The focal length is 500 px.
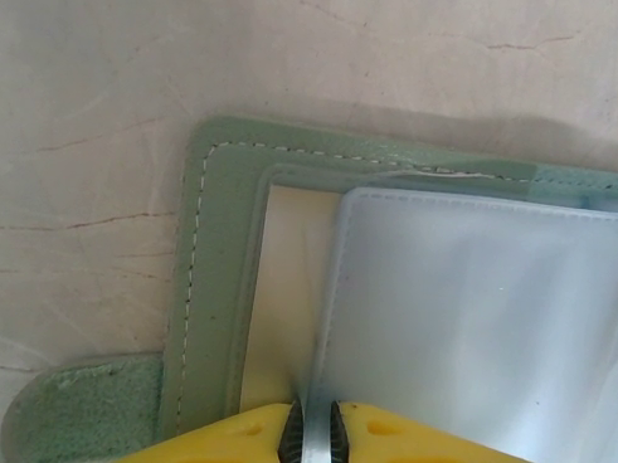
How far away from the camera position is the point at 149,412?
0.08m

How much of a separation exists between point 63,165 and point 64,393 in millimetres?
37

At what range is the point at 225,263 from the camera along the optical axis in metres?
0.08

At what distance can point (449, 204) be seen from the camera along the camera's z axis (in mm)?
84

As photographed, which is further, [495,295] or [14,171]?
[495,295]

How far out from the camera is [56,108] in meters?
0.07

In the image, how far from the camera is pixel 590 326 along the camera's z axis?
97 mm

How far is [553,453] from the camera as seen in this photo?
0.10 meters

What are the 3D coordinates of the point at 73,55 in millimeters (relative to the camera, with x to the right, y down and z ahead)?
(-31, -23, 65)

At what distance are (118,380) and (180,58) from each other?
0.171 ft

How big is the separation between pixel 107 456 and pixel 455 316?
0.07 metres

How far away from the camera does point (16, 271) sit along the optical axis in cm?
7.2

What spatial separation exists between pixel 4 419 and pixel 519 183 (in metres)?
0.10

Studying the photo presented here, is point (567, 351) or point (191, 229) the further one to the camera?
point (567, 351)

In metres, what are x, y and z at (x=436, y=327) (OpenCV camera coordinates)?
(0.023, 0.017, 0.088)

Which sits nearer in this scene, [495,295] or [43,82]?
[43,82]

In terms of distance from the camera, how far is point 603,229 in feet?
0.30

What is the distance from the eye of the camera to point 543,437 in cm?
10.3

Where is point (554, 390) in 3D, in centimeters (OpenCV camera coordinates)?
(5.0, 3.3, 9.9)

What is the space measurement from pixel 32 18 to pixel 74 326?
45 mm
